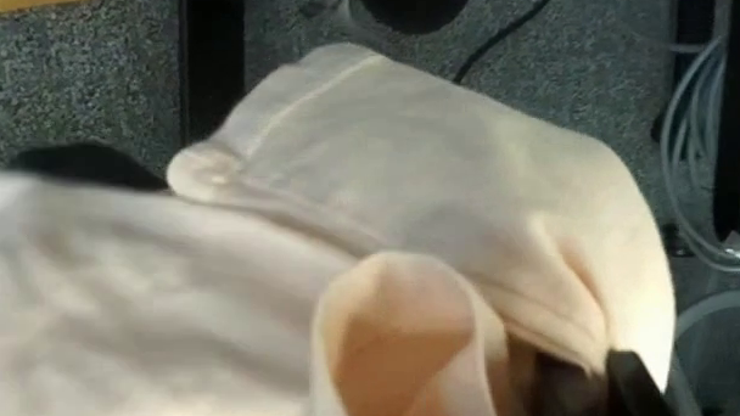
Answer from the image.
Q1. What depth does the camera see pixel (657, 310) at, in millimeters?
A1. Around 172 mm.

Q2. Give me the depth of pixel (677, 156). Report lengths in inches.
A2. Around 59 in.

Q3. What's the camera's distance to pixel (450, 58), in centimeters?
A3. Around 127 cm.

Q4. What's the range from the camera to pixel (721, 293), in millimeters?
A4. Around 1473 mm.

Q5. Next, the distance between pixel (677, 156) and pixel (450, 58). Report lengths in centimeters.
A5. Around 48 cm.

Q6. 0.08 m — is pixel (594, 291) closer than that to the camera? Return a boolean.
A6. False

